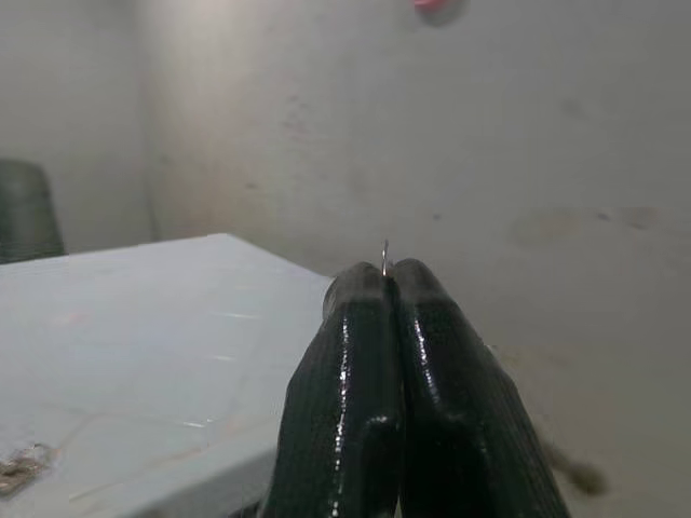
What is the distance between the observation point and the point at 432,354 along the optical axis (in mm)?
64

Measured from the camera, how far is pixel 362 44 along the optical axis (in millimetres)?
789

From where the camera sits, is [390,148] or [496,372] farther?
[390,148]

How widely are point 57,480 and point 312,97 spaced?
746 mm

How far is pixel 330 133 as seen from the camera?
0.852 m

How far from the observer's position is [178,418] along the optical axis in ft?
1.244

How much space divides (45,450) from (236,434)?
14.3cm

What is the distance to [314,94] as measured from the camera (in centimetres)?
86.8

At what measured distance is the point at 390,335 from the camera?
6.9 centimetres

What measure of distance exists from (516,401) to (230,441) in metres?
0.337

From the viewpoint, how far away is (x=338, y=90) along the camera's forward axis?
827 mm

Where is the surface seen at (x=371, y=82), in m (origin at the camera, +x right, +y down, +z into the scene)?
(0.047, -0.304, 0.786)

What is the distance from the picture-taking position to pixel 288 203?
3.233 ft

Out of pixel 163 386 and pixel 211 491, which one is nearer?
pixel 211 491

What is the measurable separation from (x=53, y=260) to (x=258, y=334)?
0.621m

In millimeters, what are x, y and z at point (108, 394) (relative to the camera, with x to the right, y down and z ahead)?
(-223, 133, 413)

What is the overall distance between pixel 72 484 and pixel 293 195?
721 mm

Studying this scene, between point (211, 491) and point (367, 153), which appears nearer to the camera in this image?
point (211, 491)

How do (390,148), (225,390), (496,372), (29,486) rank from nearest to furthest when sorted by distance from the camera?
(496,372) < (29,486) < (225,390) < (390,148)

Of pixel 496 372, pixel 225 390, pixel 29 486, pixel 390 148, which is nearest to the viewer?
pixel 496 372

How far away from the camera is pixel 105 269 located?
33.32 inches

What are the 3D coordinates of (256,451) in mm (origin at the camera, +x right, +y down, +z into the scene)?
(-69, 155, 343)

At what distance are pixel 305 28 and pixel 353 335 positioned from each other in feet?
3.015
